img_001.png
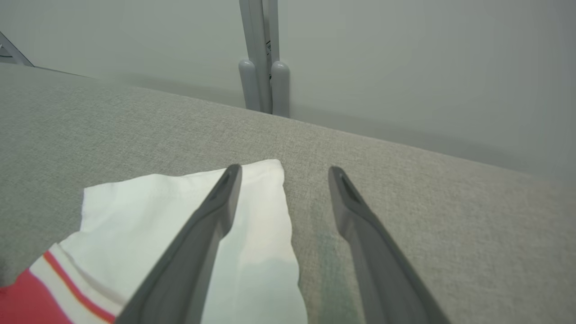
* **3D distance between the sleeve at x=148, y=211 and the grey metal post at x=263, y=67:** 40 cm
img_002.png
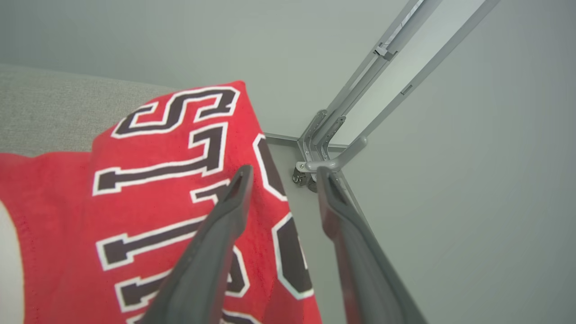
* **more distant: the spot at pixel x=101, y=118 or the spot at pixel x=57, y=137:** The spot at pixel x=101, y=118
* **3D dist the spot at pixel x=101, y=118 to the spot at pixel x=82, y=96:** 4 cm
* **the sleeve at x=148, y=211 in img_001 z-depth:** 15 cm
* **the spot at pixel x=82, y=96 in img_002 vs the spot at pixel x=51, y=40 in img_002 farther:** The spot at pixel x=51, y=40 in img_002
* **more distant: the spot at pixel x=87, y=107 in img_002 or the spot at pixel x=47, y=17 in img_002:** The spot at pixel x=47, y=17 in img_002
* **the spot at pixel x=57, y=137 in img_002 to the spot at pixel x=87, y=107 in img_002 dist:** 5 cm
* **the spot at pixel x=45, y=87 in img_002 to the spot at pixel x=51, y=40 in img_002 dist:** 35 cm
